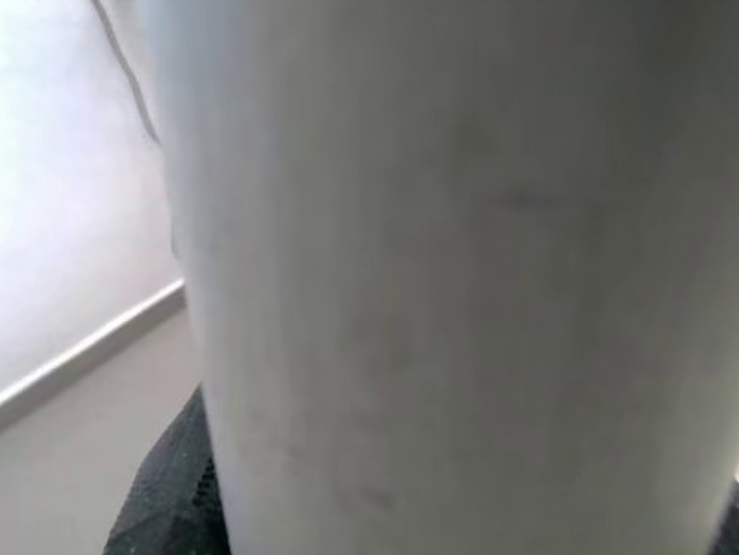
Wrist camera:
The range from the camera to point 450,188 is 6 cm.
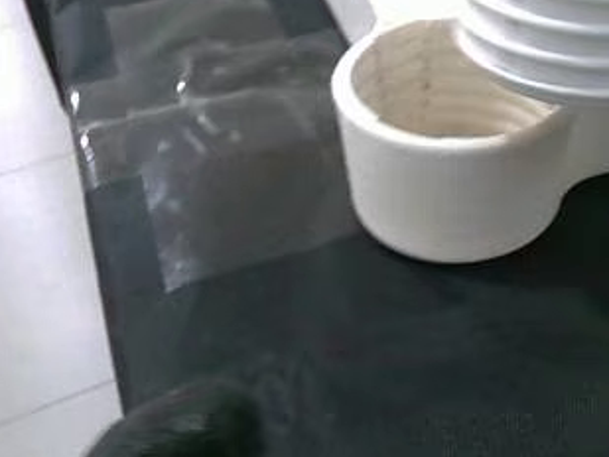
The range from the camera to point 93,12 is 41 cm.
